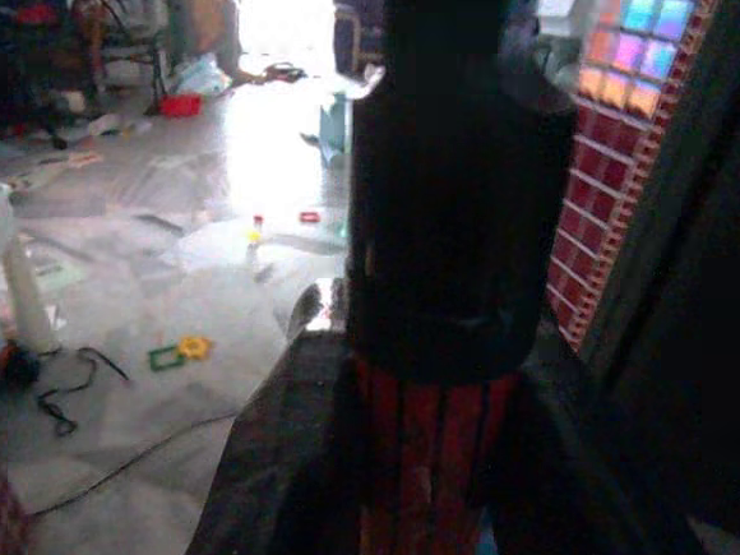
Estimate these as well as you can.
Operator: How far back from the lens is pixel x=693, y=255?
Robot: 741 millimetres.
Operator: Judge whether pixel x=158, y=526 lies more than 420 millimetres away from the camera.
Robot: Yes.
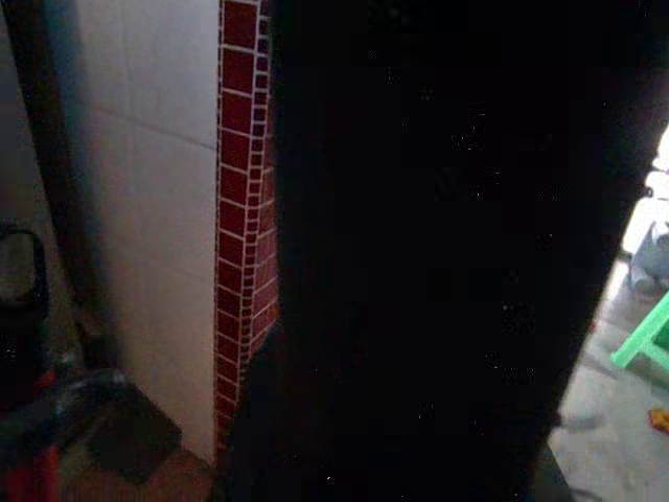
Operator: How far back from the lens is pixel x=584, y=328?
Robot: 62 millimetres.
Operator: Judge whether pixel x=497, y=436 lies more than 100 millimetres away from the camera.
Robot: No.
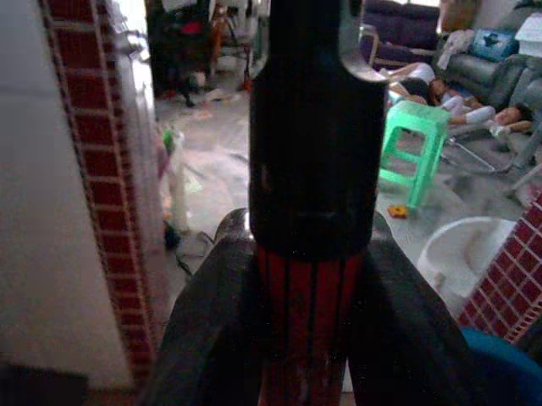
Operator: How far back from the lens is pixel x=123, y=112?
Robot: 441 millimetres.
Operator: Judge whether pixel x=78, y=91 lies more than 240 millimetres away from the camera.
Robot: Yes.
